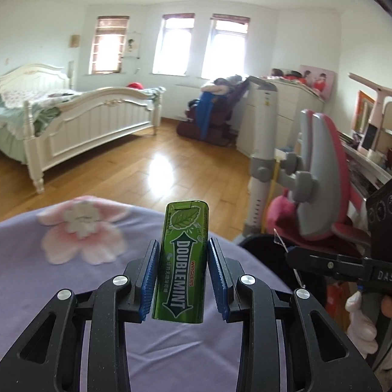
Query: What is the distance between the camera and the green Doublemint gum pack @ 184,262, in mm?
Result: Around 109 mm.
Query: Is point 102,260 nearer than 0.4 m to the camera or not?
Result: yes
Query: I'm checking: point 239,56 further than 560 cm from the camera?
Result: no
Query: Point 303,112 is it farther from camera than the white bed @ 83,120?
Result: no
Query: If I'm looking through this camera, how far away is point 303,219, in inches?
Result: About 21.3 in from the camera.
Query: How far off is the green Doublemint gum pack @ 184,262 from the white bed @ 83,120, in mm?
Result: Estimated: 1647 mm.
